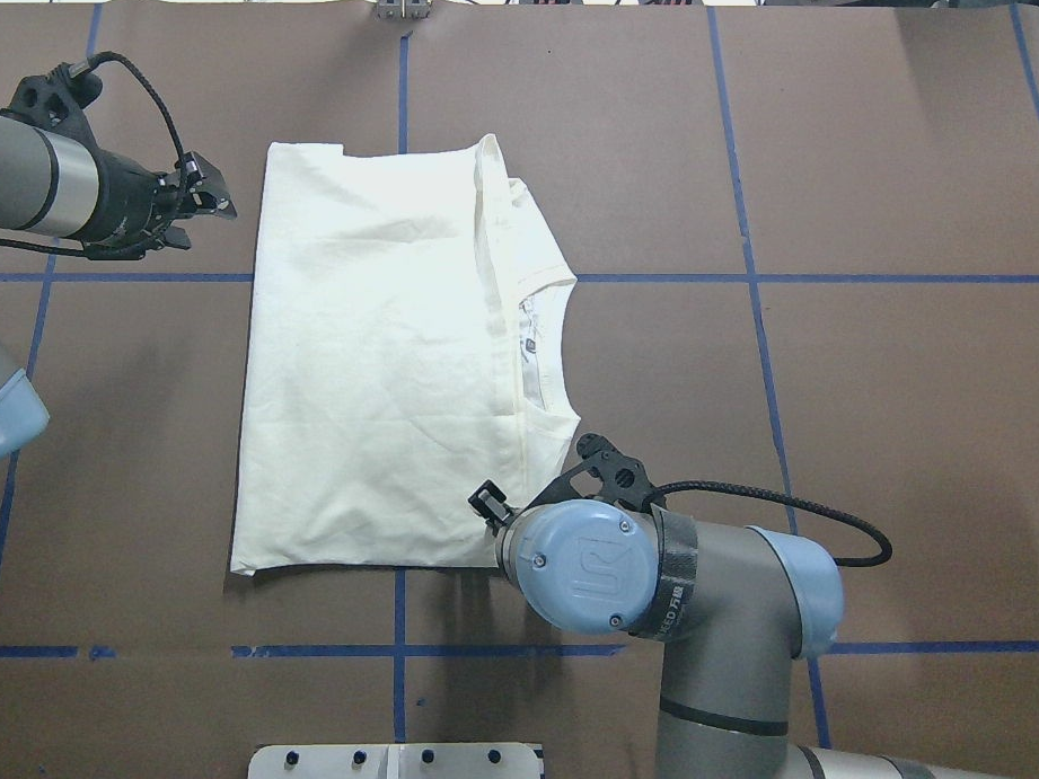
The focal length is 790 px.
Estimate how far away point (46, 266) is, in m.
0.898
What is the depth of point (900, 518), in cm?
80.7
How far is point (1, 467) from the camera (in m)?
0.819
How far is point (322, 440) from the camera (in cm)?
81.7
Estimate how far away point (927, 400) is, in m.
0.856
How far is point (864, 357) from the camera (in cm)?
86.7
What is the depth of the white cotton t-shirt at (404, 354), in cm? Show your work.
Edges: (246, 359), (563, 349)
True size: about 34.4 cm
Size in pixels = sqrt((563 - 246)^2 + (359 - 349)^2) = 317 px
Distance = focal length * true size / size in pixels = 790 * 34.4 / 317 = 85.7 cm
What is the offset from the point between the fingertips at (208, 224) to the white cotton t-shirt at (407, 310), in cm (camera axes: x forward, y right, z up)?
10.3, 19.3, -7.6
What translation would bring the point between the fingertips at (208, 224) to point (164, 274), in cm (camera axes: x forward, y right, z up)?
12.5, -8.4, -3.3
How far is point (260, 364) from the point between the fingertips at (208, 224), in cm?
15.8
